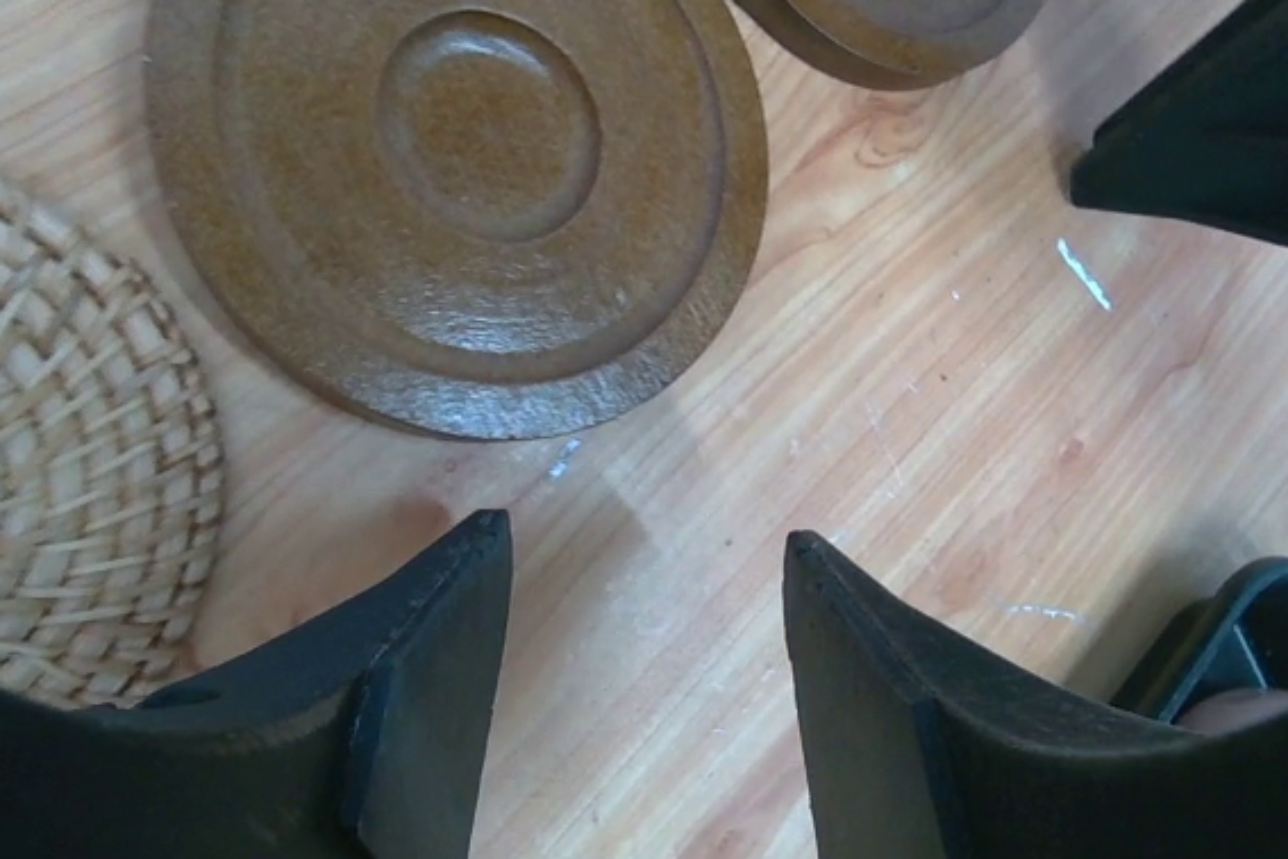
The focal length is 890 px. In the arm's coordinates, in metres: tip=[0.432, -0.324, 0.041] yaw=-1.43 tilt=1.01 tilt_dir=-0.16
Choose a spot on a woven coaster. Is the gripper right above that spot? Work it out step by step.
Woven coaster: pixel (30, 464)
Spot straight below the gripper: (589, 529)
Offset right in the picture ~ -0.091 m
Offset up in the picture ~ 0.009 m
Picture right, in the arm's axes = (cos(yaw), sin(yaw)) = (cos(-1.43), sin(-1.43)) = (0.140, -0.990)
Picture up, in the arm's axes = (-sin(yaw), cos(yaw)) = (0.990, 0.140)
Move = offset right * picture right + offset up * picture up = -0.091 * (0.140, -0.990) + 0.009 * (0.990, 0.140) = (-0.004, 0.091) m
Goal = tip + move = (0.432, -0.324) + (-0.004, 0.091) = (0.428, -0.233) m
Distance to move = sqrt((-0.004)**2 + 0.091**2) = 0.091 m
Lined up (within 0.02 m)? 0.091 >= 0.02, so no
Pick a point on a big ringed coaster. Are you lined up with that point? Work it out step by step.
Big ringed coaster: pixel (460, 135)
Spot straight below the gripper: (589, 529)
Offset right in the picture ~ -0.031 m
Offset up in the picture ~ 0.068 m
Picture right, in the arm's axes = (cos(yaw), sin(yaw)) = (cos(-1.43), sin(-1.43)) = (0.140, -0.990)
Picture up, in the arm's axes = (-sin(yaw), cos(yaw)) = (0.990, 0.140)
Move = offset right * picture right + offset up * picture up = -0.031 * (0.140, -0.990) + 0.068 * (0.990, 0.140) = (0.063, 0.040) m
Goal = tip + move = (0.432, -0.324) + (0.063, 0.040) = (0.495, -0.284) m
Distance to move = sqrt(0.063**2 + 0.040**2) = 0.075 m
Lined up (within 0.02 m)? 0.075 >= 0.02, so no
